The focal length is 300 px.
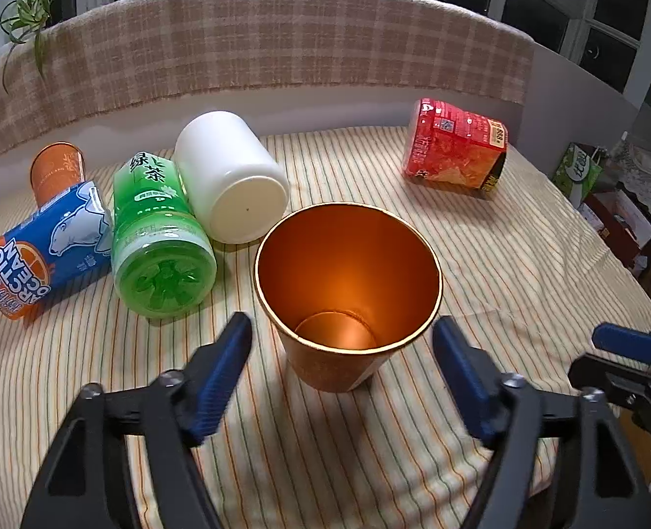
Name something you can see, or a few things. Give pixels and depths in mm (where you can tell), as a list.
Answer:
- red jar [456,149]: 244 mm
- plaid-covered ledge [240,48]: 253 mm
- green tea bottle [157,235]: 140 mm
- blue-orange can [44,254]
- white jar [233,183]: 176 mm
- orange paper cup [346,294]: 162 mm

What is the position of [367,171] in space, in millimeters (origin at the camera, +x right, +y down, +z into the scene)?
(44, -96, 302)

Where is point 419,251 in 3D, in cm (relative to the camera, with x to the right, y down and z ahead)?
(3.9, -0.5, 12.2)

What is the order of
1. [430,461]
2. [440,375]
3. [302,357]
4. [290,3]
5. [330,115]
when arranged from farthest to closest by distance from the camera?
[330,115] → [290,3] → [440,375] → [430,461] → [302,357]

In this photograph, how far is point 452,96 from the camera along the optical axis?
371 mm

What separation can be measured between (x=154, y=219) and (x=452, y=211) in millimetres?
252

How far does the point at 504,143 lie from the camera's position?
23.4cm

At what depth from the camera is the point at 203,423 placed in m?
0.067

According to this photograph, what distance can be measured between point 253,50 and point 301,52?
5.5cm

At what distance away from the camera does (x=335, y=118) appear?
14.06 inches

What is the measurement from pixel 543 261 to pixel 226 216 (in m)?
0.276

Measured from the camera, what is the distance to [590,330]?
7.19 inches

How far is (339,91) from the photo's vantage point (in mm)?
329

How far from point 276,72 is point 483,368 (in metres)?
0.340

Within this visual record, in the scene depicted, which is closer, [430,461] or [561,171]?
[430,461]

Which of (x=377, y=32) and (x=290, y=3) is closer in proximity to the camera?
(x=290, y=3)

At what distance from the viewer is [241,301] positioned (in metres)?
0.193

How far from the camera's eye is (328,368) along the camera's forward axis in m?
0.107
